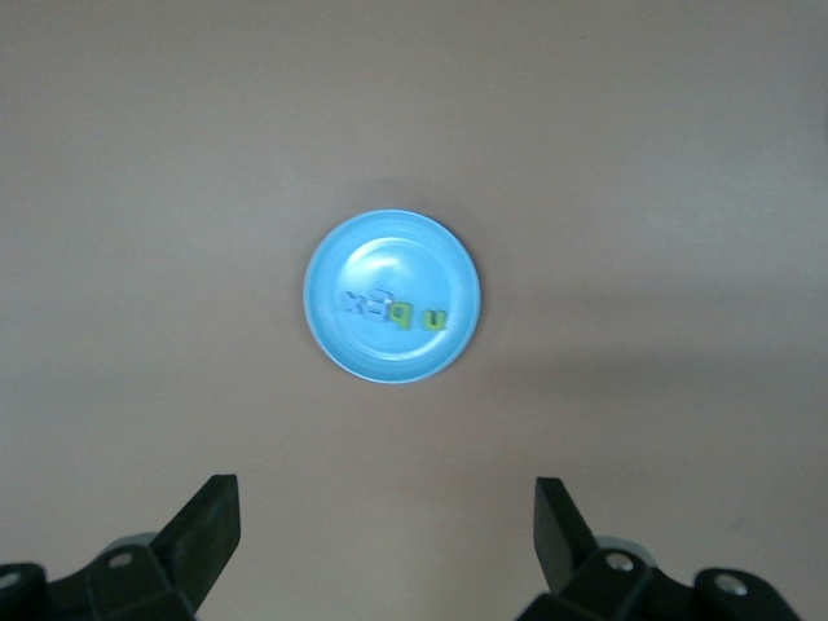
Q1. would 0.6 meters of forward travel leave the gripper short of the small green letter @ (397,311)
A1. Nope.

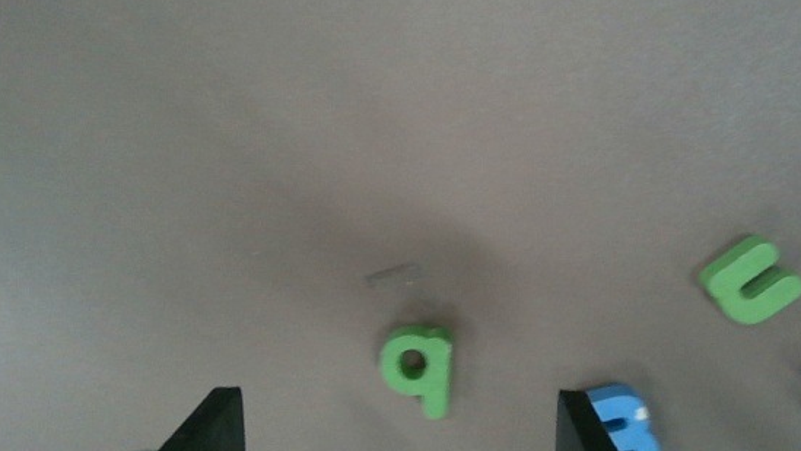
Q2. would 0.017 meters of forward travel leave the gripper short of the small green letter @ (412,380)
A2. Yep.

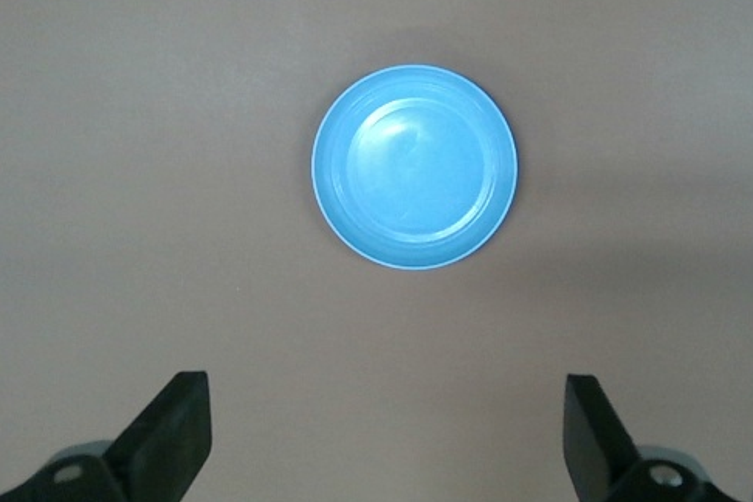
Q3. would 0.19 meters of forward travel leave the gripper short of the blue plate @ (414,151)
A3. Yep.

